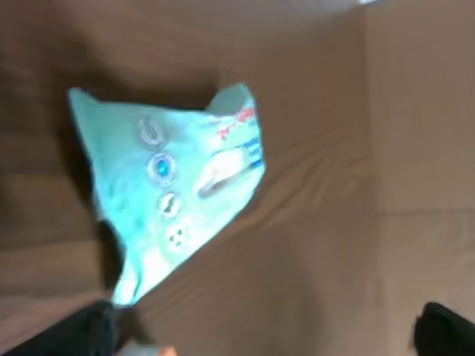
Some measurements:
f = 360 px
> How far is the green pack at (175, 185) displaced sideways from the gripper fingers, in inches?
1.4in left
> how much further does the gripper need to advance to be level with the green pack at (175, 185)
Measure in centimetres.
6.6cm
